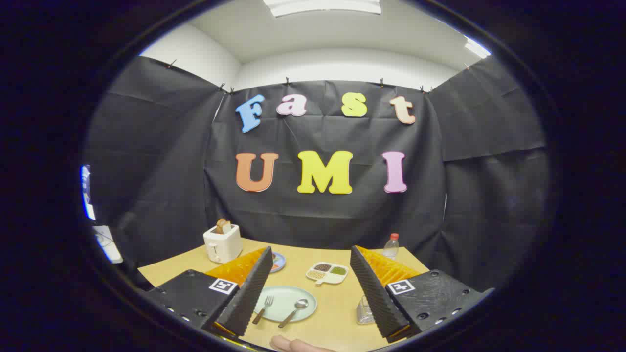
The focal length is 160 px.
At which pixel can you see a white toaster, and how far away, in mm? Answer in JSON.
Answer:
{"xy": [222, 243], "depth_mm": 500}

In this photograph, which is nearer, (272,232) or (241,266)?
(241,266)

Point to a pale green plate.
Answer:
[286, 297]

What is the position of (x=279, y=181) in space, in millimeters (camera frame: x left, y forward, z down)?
(253, 1031, 9)

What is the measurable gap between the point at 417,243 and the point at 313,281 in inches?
32.85

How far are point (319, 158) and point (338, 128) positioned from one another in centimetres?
28.0

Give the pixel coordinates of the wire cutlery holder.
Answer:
[364, 310]

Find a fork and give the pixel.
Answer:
[267, 303]

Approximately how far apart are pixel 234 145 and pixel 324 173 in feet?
2.37

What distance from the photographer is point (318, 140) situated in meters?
1.05

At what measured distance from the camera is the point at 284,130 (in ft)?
3.47

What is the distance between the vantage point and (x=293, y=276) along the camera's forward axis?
52.8cm

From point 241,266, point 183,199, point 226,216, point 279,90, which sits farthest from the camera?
point 279,90

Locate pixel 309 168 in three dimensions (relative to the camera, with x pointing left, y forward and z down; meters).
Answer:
(0.054, 1.044, -0.088)

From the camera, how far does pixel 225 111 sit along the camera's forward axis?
1.04 m

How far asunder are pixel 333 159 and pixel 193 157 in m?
1.02

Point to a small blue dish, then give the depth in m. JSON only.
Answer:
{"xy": [278, 262], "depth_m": 0.615}

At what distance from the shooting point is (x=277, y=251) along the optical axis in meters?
0.79

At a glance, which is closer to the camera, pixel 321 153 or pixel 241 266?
pixel 241 266

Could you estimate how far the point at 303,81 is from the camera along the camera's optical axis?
1.08 meters

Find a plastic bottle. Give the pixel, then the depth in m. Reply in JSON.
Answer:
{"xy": [391, 246], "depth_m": 0.506}

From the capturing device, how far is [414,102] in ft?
3.18

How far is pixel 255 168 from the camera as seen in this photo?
40.67 inches
